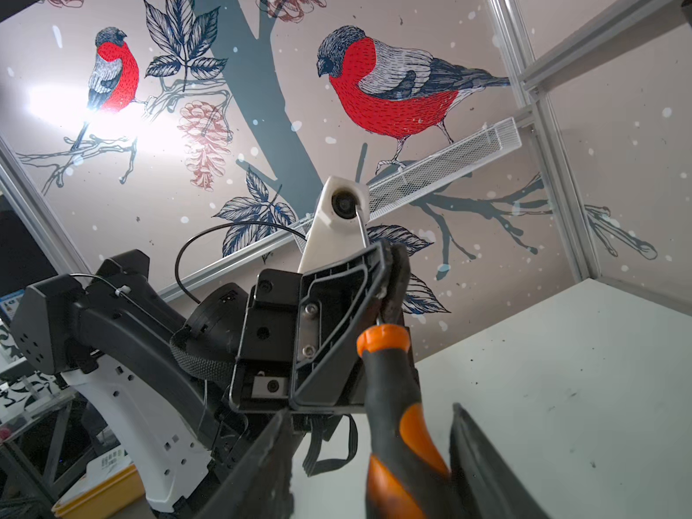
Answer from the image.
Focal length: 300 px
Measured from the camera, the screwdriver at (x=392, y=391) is 3.6 inches away.
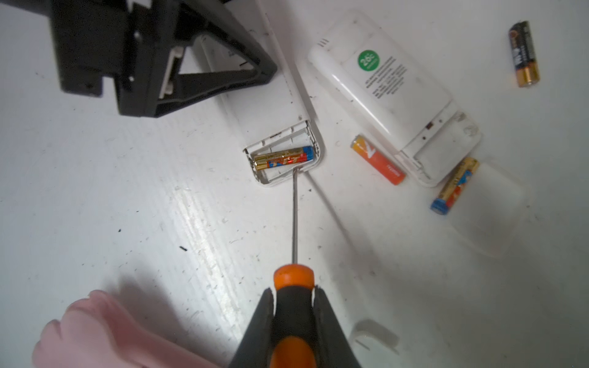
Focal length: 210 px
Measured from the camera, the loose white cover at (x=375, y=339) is 5.6 inches away.
